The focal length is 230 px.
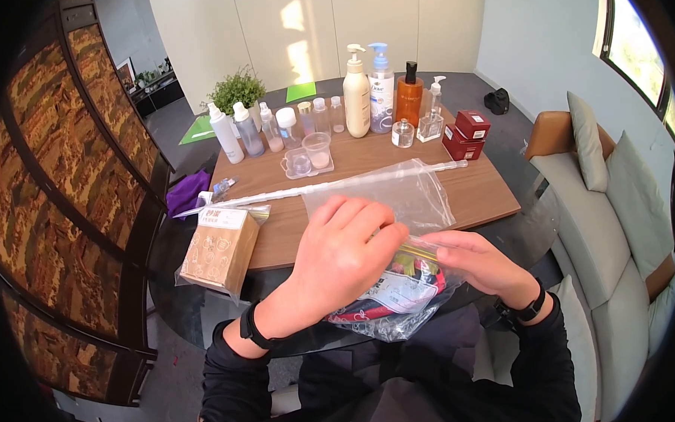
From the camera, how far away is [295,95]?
209.0cm

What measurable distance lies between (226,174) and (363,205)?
0.49m

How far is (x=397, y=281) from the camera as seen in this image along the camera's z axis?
0.780ft

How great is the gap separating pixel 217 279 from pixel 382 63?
1.814 feet

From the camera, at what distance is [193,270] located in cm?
34.7

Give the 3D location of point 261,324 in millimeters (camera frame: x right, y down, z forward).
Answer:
(-80, 121, 214)

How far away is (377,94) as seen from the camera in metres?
0.49

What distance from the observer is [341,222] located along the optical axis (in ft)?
0.62

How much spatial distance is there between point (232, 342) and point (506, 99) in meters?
2.41

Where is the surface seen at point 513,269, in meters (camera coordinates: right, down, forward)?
(0.196, 0.069, 0.196)

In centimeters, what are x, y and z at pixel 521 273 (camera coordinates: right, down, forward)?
(21.3, 7.6, 19.7)

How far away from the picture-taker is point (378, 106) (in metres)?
0.52

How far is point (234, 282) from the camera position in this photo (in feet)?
1.15

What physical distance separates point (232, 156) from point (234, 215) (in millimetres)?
231

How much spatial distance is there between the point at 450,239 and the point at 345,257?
5.05 inches

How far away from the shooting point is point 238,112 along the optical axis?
47.8 cm

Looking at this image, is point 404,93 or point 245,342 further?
point 404,93

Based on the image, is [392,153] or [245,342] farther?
[392,153]

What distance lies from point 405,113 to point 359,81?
0.17 m

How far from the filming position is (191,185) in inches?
20.81
